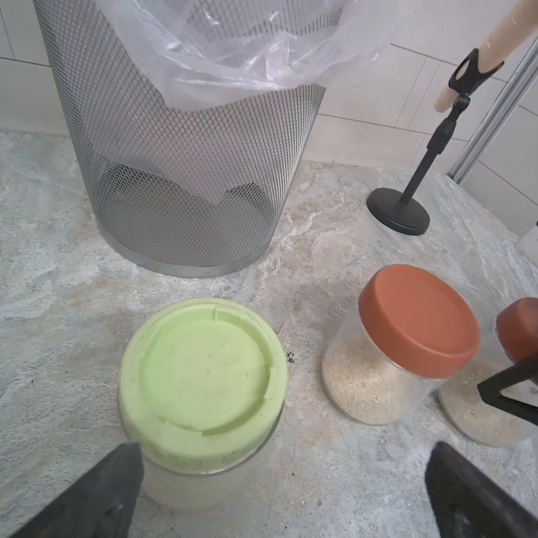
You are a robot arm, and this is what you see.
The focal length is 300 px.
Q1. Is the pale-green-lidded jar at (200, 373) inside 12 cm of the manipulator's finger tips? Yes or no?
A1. Yes

